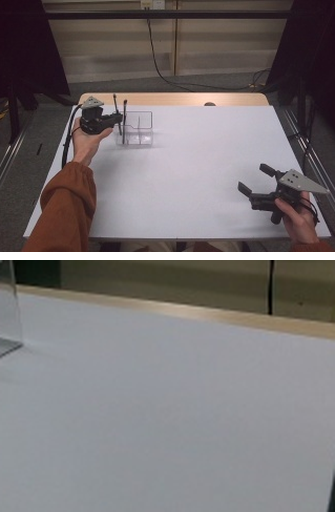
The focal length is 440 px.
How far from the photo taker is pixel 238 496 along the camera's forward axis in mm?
243

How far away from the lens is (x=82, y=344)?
16.92 inches

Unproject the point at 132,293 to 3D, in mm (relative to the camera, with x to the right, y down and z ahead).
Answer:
(-140, -354, 1738)

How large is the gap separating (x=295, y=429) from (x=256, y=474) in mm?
56

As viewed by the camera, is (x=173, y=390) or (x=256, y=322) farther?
(x=256, y=322)

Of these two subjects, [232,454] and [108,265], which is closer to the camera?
[232,454]

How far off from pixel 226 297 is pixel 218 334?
3.906 ft

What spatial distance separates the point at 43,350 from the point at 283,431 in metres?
0.233

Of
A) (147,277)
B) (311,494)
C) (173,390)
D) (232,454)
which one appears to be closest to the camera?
(311,494)

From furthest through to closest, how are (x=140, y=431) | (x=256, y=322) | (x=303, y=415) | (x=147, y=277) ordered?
(x=147, y=277), (x=256, y=322), (x=303, y=415), (x=140, y=431)

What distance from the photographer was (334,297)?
4.885ft

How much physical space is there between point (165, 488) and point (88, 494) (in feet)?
0.140

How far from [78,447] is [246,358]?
0.184 meters

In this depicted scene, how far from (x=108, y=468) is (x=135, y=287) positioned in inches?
60.11

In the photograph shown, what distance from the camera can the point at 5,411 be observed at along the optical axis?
316mm

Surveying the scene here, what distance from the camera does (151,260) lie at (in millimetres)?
1657

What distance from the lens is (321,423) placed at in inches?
12.17

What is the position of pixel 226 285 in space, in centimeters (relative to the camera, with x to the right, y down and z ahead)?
(18.6, -33.6, 159.0)

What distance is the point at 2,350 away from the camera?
1.328 feet

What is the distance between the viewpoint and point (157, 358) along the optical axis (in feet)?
1.316

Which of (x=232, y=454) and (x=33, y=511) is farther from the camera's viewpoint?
(x=232, y=454)

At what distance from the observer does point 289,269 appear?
1.497 meters

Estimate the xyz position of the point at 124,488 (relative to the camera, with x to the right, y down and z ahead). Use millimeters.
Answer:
(-24, 57, 244)
